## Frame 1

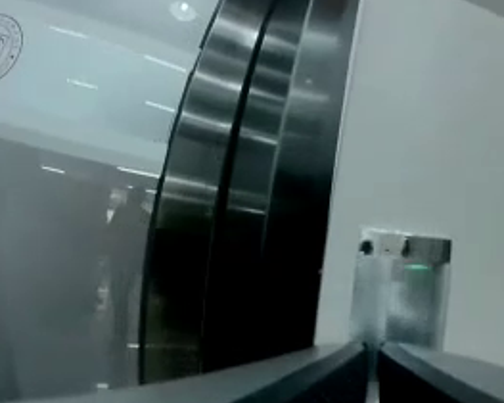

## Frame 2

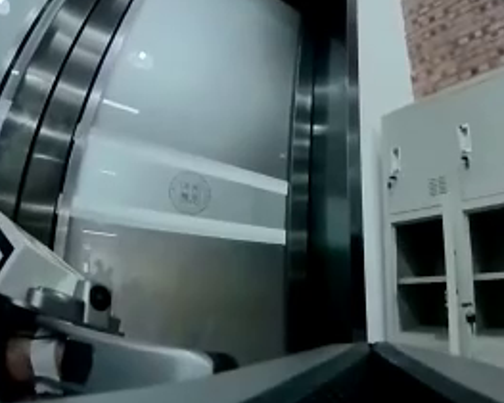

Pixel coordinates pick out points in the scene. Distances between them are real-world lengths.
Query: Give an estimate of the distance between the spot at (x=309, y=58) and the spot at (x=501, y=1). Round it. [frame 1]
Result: 28 cm
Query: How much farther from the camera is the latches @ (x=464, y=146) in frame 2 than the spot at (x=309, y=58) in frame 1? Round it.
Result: 43 cm
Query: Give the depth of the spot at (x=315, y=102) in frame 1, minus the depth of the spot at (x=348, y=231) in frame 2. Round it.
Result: -61 cm
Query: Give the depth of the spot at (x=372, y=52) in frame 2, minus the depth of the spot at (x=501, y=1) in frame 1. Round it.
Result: 109 cm
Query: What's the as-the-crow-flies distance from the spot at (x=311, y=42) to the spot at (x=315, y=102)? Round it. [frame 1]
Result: 8 cm
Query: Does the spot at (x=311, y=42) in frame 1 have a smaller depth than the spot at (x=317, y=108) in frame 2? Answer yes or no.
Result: Yes
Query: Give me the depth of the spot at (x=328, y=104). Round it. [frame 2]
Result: 119 cm
